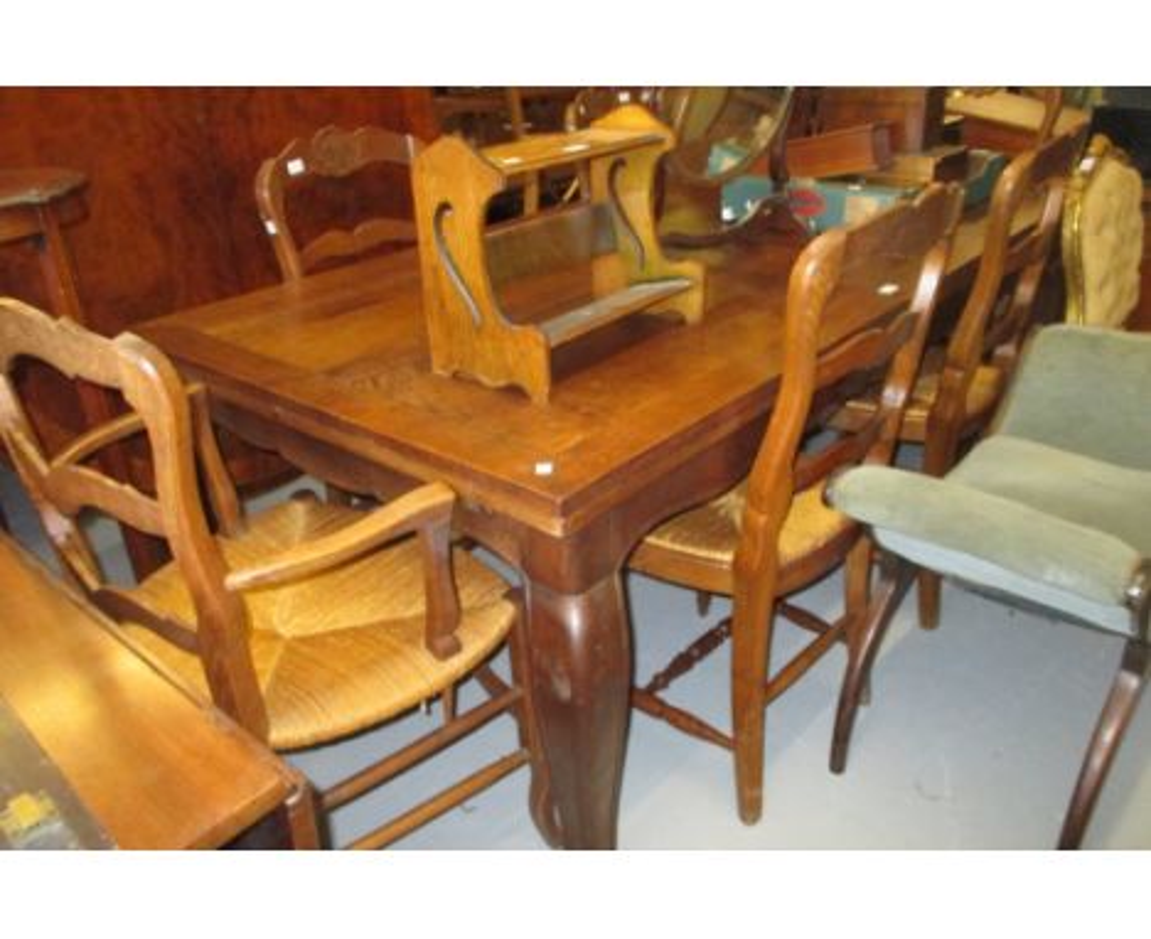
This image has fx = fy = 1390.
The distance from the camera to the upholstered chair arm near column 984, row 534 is 1.88 meters.
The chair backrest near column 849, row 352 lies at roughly 1.95 meters from the camera.
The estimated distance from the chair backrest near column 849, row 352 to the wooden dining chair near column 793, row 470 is 0.18 meters.
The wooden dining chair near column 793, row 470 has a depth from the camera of 1.96 meters.
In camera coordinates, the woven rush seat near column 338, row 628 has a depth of 2.01 meters.
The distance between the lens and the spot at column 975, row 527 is 1.89 meters.
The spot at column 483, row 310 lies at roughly 1.93 meters from the camera.
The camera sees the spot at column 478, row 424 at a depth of 1.88 meters.
